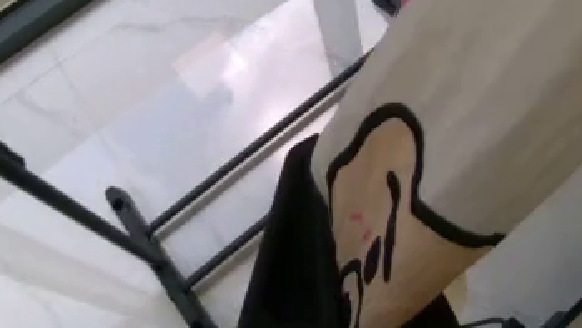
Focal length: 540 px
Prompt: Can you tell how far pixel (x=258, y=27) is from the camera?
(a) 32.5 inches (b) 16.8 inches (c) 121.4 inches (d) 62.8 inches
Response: a

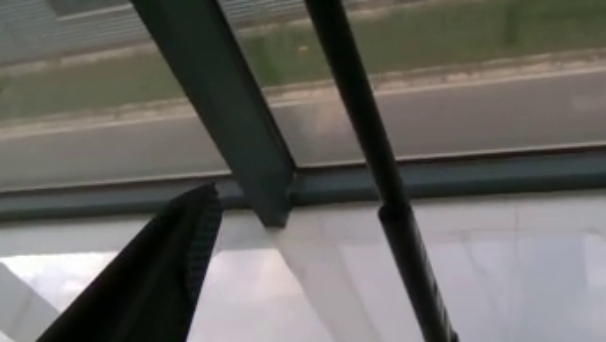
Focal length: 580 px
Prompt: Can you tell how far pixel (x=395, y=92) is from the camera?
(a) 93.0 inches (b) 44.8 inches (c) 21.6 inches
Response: b

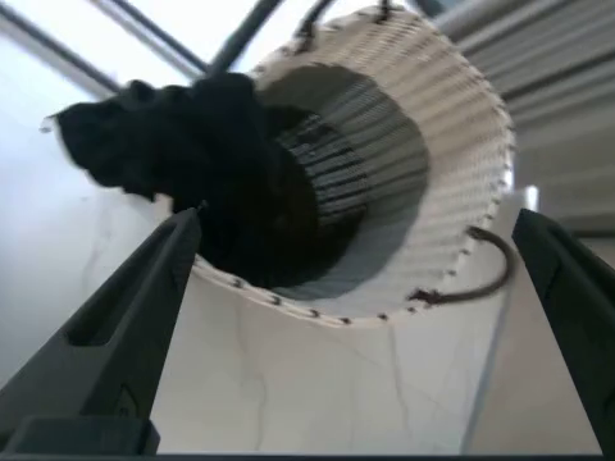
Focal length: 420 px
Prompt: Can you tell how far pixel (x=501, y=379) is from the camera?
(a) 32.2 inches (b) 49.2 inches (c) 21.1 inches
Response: b

